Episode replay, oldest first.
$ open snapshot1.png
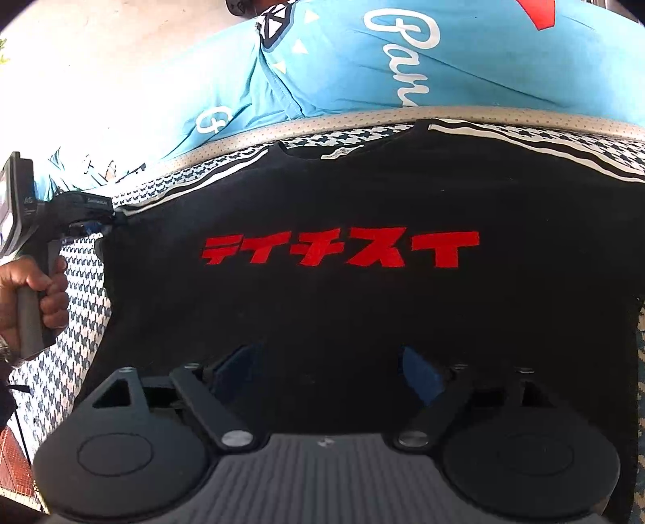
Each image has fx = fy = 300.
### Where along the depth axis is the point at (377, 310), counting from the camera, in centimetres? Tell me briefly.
Maybe 17.2 centimeters.

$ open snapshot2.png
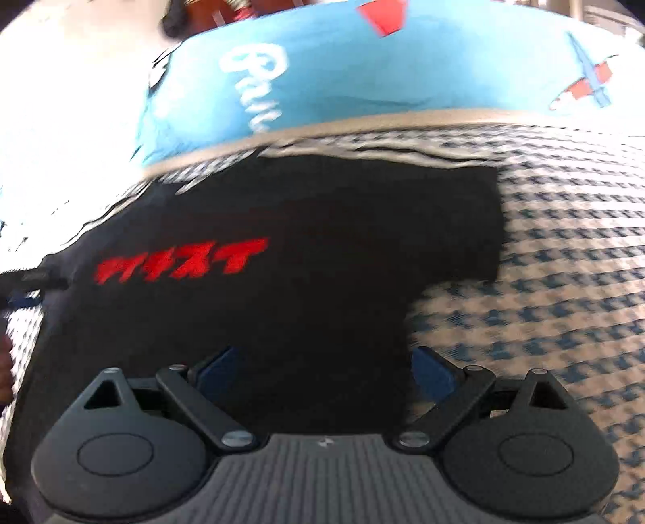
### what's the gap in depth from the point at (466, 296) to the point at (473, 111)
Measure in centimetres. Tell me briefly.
I'd say 12.0 centimeters.

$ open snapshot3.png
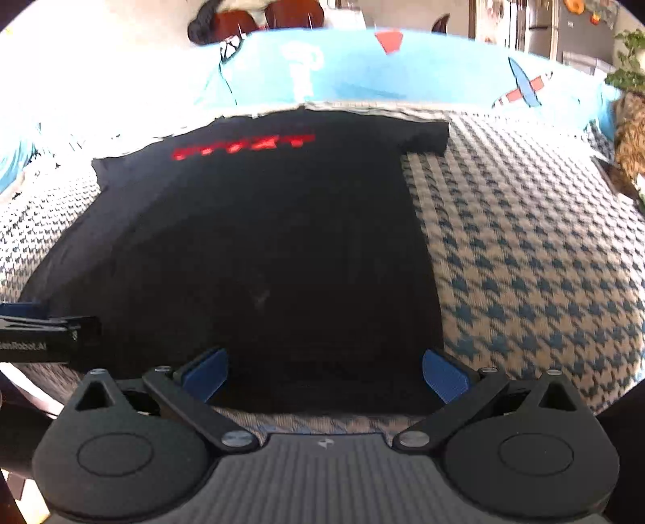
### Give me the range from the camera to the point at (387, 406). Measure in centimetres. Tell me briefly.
It's roughly 13.6 centimeters from the lens.

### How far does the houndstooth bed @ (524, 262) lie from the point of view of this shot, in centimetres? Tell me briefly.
Somewhere near 19.6 centimeters.

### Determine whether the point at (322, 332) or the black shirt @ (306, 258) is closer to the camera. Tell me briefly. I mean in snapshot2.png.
That's the point at (322, 332).

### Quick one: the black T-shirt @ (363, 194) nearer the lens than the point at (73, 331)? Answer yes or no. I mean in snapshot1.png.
yes

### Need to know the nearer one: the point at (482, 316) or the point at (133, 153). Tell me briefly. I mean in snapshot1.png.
It's the point at (482, 316).

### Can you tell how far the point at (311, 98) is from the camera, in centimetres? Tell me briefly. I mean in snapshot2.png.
Its depth is about 32.2 centimeters.

